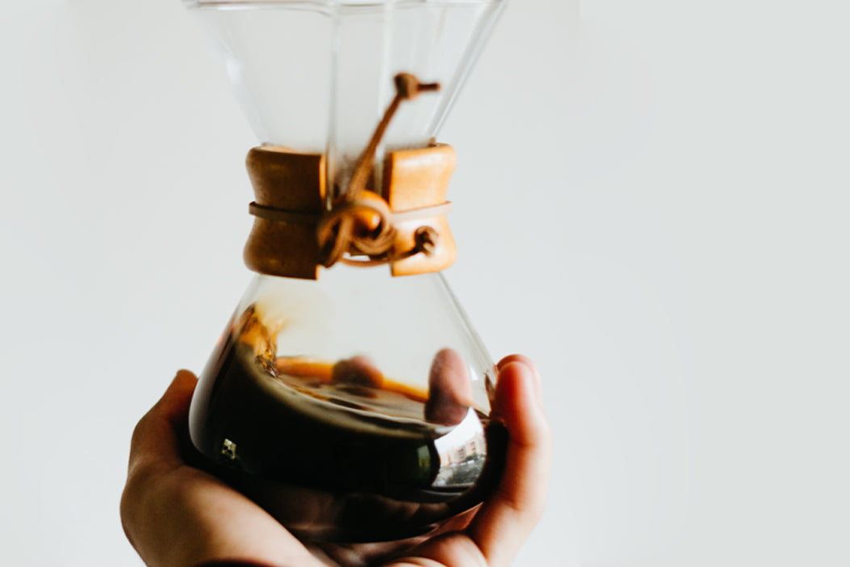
(1) Find the distance between the leather cord knot and the camera. Answer in centimetres.
Solution: 54.8 centimetres
(2) Could you estimate how far the dark brewed coffee is from the camera, in centimetres?
Solution: 56.0 centimetres
(3) the depth at the point at (248, 0), in centimetres?
Solution: 55.7 centimetres
(4) 24 centimetres: is the point at (316, 370) farther than that from the camera? Write 1 for yes and 0 for no.
Solution: 1
(5) How far back from the lens is the point at (302, 228), in centimetres?
Solution: 56.5 centimetres
(6) How far away from the viewer does the point at (406, 424) sit, in centimetres?
Solution: 56.6 centimetres
